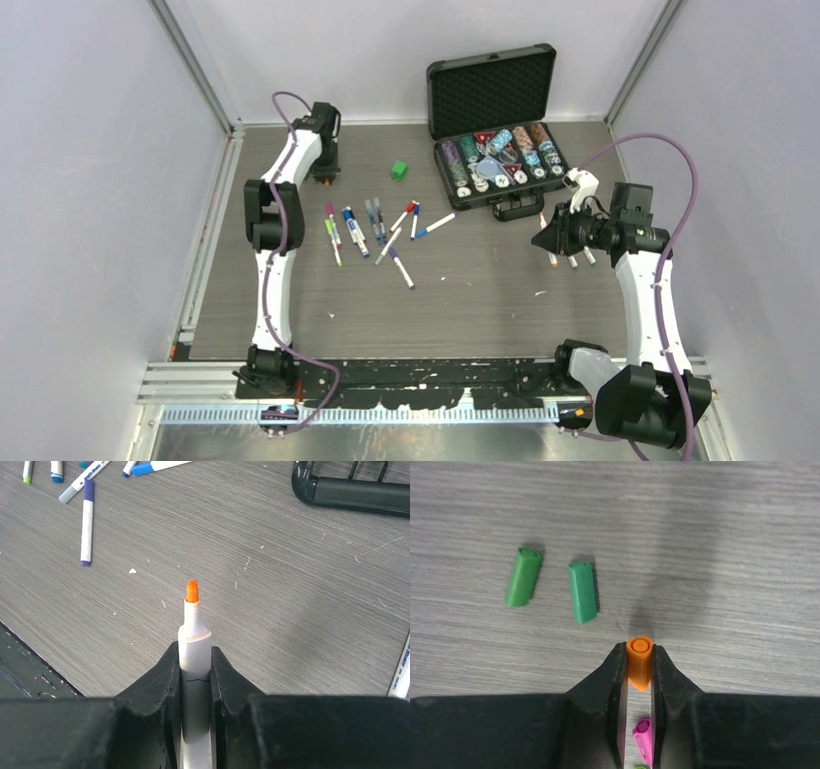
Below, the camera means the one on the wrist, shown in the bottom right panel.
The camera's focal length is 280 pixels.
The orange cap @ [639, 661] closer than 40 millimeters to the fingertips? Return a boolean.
True
